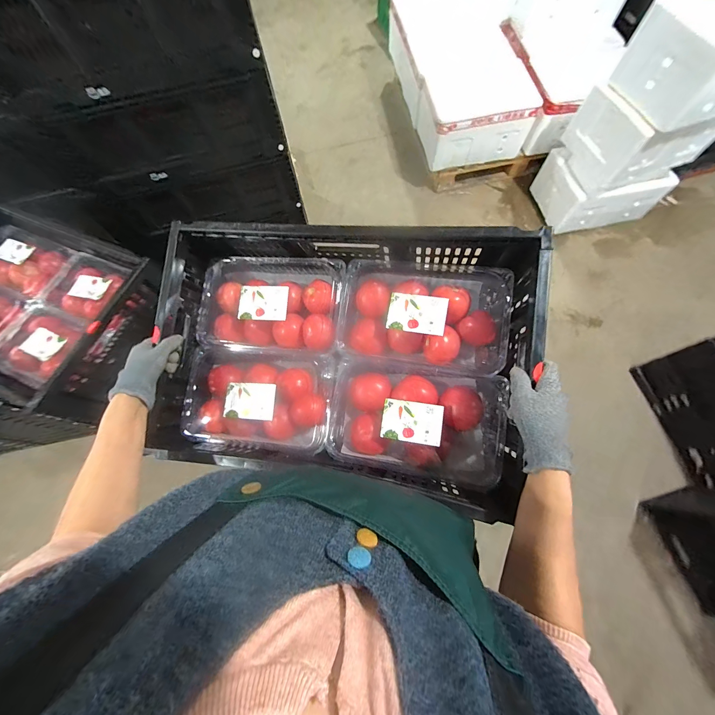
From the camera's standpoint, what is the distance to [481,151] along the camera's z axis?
168.9cm

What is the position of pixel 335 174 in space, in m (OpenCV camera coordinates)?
(-0.143, -1.169, 1.944)

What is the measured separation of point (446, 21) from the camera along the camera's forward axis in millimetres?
1846

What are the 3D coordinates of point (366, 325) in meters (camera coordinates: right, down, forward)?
(0.015, -0.056, 0.527)

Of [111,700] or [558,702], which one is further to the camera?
[558,702]

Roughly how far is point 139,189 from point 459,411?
44.21 inches

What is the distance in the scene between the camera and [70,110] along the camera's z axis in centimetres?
75.4

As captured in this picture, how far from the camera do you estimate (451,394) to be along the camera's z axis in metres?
0.50

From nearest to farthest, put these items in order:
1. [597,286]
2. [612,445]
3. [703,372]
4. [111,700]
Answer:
1. [111,700]
2. [703,372]
3. [612,445]
4. [597,286]

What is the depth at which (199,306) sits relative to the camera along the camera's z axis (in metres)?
0.57

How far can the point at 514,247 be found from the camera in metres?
0.46

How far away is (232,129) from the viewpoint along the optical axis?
2.861 ft

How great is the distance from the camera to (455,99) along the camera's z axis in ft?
5.12

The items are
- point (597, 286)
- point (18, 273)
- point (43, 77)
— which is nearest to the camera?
point (43, 77)

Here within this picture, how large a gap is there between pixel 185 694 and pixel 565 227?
215.2 cm

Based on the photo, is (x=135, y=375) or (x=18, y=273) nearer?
(x=135, y=375)

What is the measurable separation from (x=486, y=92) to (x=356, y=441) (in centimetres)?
194.3

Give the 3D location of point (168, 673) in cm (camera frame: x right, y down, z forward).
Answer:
(-8.2, 13.8, 13.3)

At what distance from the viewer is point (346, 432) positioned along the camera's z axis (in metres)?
0.55

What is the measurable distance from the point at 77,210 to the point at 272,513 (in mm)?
1257

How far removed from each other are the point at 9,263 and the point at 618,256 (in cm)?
255.8

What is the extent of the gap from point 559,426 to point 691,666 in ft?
5.08

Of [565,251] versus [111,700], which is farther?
[565,251]
